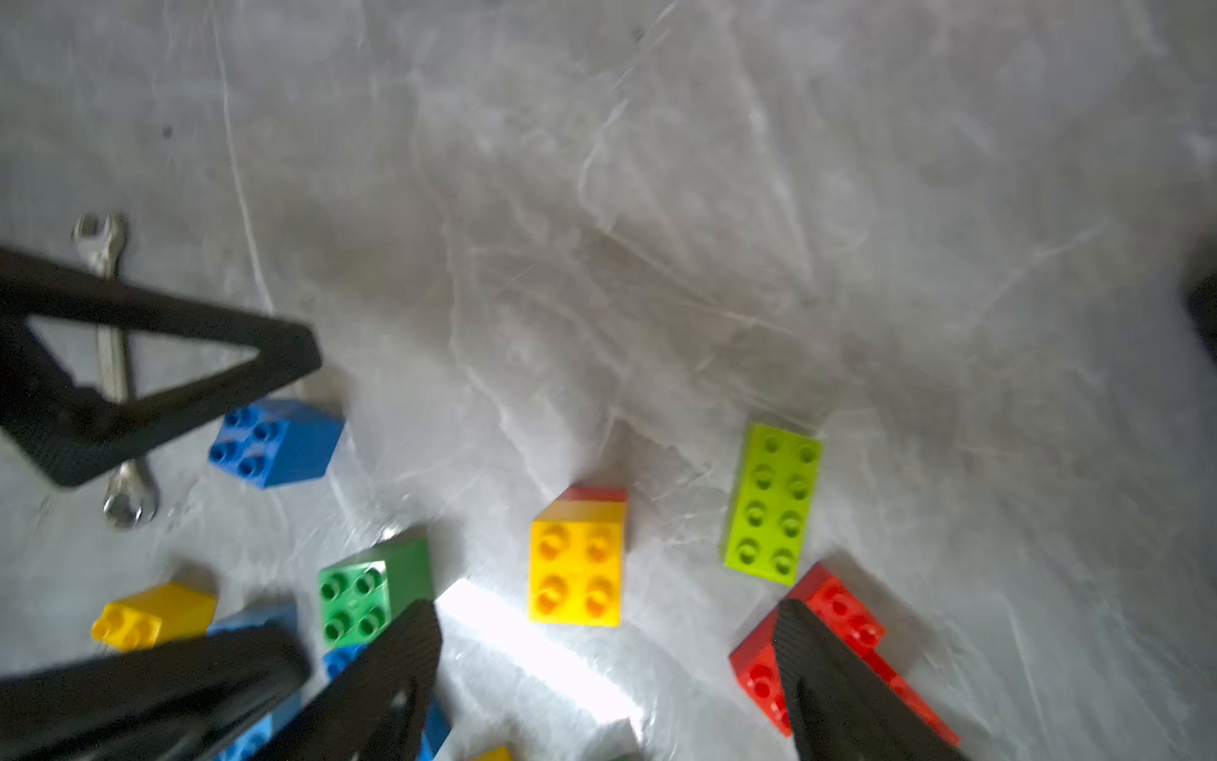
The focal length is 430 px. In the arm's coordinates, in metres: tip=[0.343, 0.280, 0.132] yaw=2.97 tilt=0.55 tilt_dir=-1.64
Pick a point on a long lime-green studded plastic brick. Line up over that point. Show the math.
Long lime-green studded plastic brick: pixel (779, 468)
Going straight down, the gripper lands at: (617, 552)
Gap right in the image: about 0.073 m
Gap up in the image: about 0.021 m
Image right, in the arm's axes = (cos(yaw), sin(yaw)) = (cos(2.97), sin(2.97)) = (-0.985, 0.171)
Image up, in the arm's axes = (-sin(yaw), cos(yaw)) = (-0.171, -0.985)
Move = gap right * image right + gap up * image up = 0.073 * (-0.985, 0.171) + 0.021 * (-0.171, -0.985) = (-0.075, -0.008) m
New position = tip + move = (0.343, 0.280) + (-0.075, -0.008) = (0.268, 0.272) m
Length of the move = sqrt((-0.075)^2 + (-0.008)^2) = 0.075 m
Lined up before the move (within 0.02 m)? 0.075 >= 0.02, so no
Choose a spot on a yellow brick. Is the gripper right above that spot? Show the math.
Yellow brick: pixel (577, 529)
Going straight down, the gripper lands at: (617, 552)
Gap right in the image: about -0.014 m
Gap up in the image: about 0.007 m
Image right, in the arm's axes = (cos(yaw), sin(yaw)) = (cos(2.97), sin(2.97)) = (-0.985, 0.171)
Image up, in the arm's axes = (-sin(yaw), cos(yaw)) = (-0.171, -0.985)
Move = gap right * image right + gap up * image up = -0.014 * (-0.985, 0.171) + 0.007 * (-0.171, -0.985) = (0.013, -0.009) m
New position = tip + move = (0.343, 0.280) + (0.013, -0.009) = (0.356, 0.271) m
Length of the move = sqrt(0.013^2 + (-0.009)^2) = 0.016 m
Lined up (within 0.02 m)? 0.016 < 0.02, so yes
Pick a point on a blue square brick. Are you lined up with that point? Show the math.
Blue square brick: pixel (276, 439)
Going straight down, the gripper lands at: (617, 552)
Gap right in the image: about -0.161 m
Gap up in the image: about 0.032 m
Image right, in the arm's axes = (cos(yaw), sin(yaw)) = (cos(2.97), sin(2.97)) = (-0.985, 0.171)
Image up, in the arm's axes = (-sin(yaw), cos(yaw)) = (-0.171, -0.985)
Move = gap right * image right + gap up * image up = -0.161 * (-0.985, 0.171) + 0.032 * (-0.171, -0.985) = (0.153, -0.059) m
New position = tip + move = (0.343, 0.280) + (0.153, -0.059) = (0.496, 0.221) m
Length of the move = sqrt(0.153^2 + (-0.059)^2) = 0.164 m
Lined up (within 0.02 m)? 0.164 >= 0.02, so no
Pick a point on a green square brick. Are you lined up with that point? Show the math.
Green square brick: pixel (369, 588)
Going straight down, the gripper lands at: (617, 552)
Gap right in the image: about -0.111 m
Gap up in the image: about -0.028 m
Image right, in the arm's axes = (cos(yaw), sin(yaw)) = (cos(2.97), sin(2.97)) = (-0.985, 0.171)
Image up, in the arm's axes = (-sin(yaw), cos(yaw)) = (-0.171, -0.985)
Move = gap right * image right + gap up * image up = -0.111 * (-0.985, 0.171) + (-0.028) * (-0.171, -0.985) = (0.114, 0.009) m
New position = tip + move = (0.343, 0.280) + (0.114, 0.009) = (0.457, 0.289) m
Length of the move = sqrt(0.114^2 + 0.009^2) = 0.114 m
Lined up (within 0.02 m)? 0.114 >= 0.02, so no
